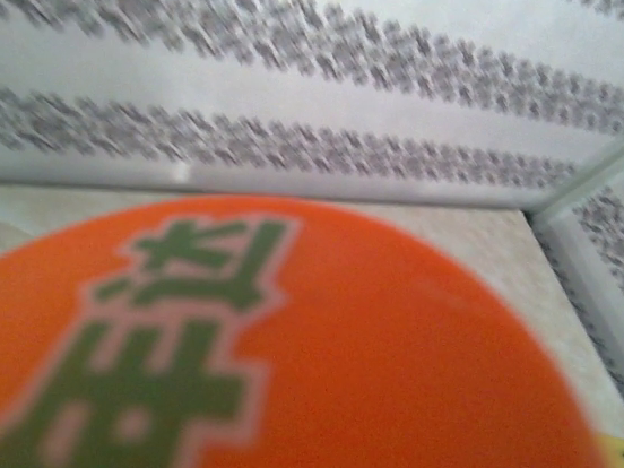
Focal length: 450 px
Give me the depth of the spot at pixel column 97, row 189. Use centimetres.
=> 45.2 cm
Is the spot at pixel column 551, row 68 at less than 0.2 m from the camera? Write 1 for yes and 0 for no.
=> 0
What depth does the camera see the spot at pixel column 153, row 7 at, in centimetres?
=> 32.1 cm
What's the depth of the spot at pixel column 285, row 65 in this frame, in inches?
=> 15.7 in
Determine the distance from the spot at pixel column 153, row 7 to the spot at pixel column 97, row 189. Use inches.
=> 8.1 in
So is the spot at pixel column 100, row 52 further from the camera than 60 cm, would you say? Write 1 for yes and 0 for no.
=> 0
